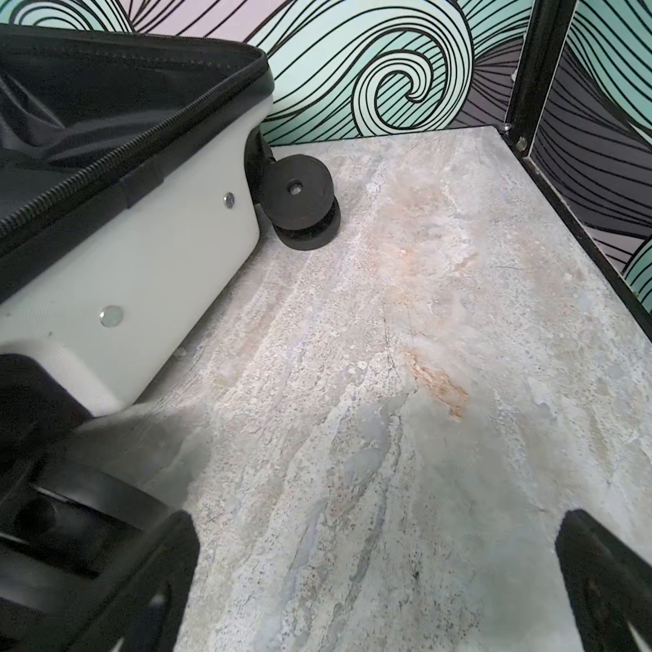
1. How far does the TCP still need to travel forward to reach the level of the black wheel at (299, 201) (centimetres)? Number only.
22.1
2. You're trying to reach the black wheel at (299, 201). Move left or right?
left
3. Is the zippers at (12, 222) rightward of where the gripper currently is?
No.
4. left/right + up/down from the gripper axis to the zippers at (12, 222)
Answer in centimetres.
left by 12.9, up by 6.0
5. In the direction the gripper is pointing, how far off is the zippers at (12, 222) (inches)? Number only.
2.7
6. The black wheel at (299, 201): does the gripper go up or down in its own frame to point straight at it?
up
